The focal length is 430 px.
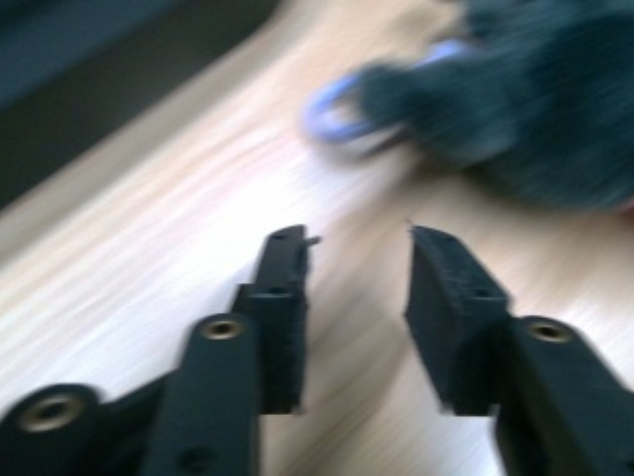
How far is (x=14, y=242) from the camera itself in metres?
0.117

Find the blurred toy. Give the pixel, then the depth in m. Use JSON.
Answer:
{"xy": [539, 110], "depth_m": 0.113}

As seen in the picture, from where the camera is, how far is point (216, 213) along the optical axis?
0.413 feet

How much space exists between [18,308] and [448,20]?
18.0 centimetres

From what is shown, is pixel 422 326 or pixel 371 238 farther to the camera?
pixel 371 238

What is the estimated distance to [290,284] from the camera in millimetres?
80

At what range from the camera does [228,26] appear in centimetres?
14.7

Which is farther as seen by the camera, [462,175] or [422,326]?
[462,175]

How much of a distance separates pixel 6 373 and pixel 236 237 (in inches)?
2.53

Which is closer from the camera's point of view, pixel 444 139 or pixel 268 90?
pixel 444 139

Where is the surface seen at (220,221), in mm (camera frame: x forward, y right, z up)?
(125, -28, 5)

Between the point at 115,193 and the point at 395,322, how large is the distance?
0.290 feet

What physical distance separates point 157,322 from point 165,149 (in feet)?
0.181

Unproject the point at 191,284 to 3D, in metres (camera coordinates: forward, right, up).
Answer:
(0.115, -0.034, -0.013)

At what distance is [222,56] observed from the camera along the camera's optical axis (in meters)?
0.153

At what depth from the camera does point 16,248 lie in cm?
11.6

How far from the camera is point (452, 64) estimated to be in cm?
11.3

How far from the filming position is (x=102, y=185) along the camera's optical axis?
12.7cm
